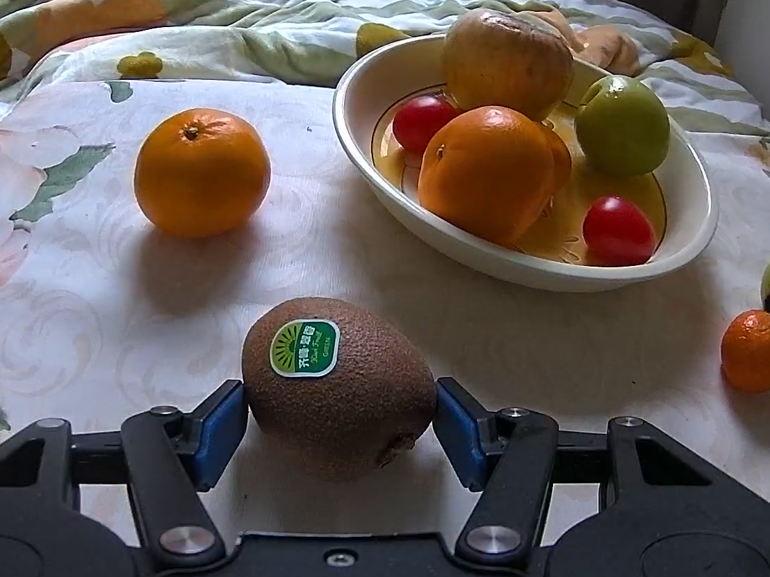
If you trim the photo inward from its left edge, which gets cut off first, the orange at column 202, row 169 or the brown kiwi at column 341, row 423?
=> The orange
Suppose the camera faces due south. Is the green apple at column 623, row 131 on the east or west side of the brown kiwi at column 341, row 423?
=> West
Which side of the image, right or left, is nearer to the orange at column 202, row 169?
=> Left
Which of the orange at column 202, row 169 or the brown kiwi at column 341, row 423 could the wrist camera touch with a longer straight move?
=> The orange
